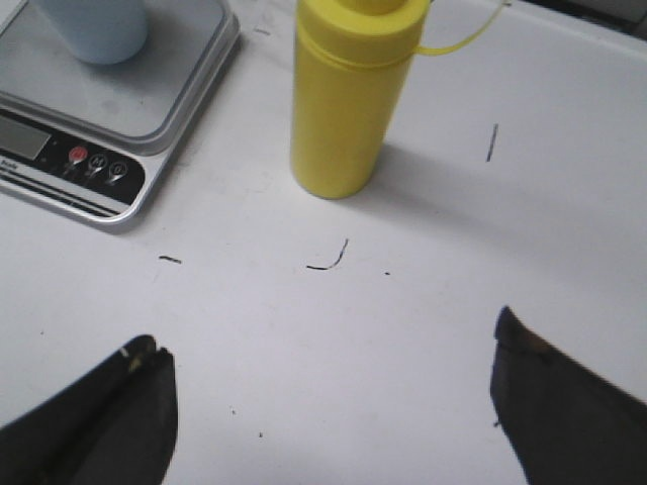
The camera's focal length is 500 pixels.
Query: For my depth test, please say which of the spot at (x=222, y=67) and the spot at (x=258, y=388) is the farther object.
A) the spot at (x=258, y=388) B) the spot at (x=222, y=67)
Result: B
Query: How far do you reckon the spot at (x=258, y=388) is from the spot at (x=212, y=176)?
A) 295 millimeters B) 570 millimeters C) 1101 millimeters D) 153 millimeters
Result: D
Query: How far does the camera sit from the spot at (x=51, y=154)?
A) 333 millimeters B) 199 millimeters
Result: A
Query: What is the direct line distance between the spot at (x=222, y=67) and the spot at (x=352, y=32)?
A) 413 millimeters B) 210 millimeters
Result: B
